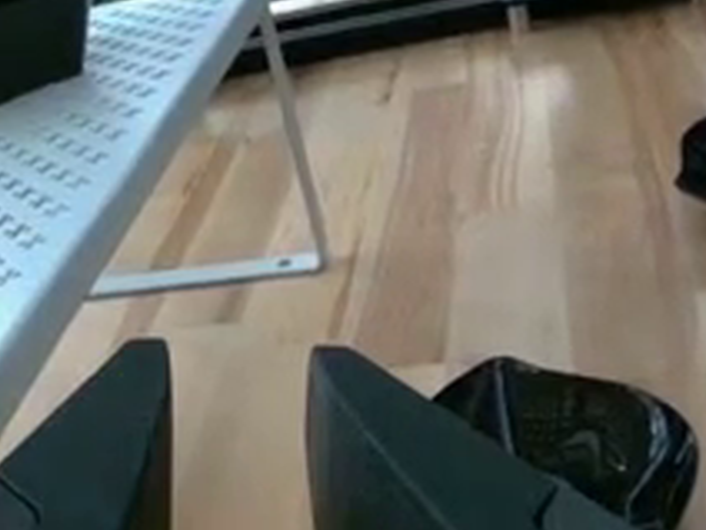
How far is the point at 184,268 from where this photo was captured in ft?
1.678

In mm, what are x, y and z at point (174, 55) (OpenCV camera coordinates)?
(-64, -75, 379)

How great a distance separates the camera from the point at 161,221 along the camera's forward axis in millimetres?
562

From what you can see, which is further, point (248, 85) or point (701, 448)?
point (248, 85)

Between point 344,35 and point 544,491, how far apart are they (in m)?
0.685

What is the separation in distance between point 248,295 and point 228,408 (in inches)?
3.15

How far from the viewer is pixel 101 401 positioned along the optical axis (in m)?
0.088

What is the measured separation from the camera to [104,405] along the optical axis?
0.087m

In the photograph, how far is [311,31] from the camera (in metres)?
0.750

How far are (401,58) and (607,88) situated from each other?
152 mm

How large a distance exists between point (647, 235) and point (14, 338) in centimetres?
29.1

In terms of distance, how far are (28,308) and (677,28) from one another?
485 millimetres

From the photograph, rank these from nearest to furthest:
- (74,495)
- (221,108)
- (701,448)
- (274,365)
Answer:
(74,495) < (701,448) < (274,365) < (221,108)

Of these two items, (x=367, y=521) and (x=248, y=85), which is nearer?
(x=367, y=521)

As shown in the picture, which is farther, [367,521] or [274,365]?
[274,365]

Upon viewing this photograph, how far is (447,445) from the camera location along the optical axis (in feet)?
0.278

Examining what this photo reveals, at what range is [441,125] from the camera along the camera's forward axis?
0.592 m

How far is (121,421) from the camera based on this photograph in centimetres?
8.4

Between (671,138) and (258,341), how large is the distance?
8.58 inches

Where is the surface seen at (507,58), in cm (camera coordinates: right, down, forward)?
(8.7, -12.2, 65.4)

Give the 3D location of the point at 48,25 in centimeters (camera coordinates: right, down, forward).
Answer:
(-11.0, -8.7, 37.4)

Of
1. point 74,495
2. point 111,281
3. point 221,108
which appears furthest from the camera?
point 221,108

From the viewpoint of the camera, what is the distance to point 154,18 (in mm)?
427
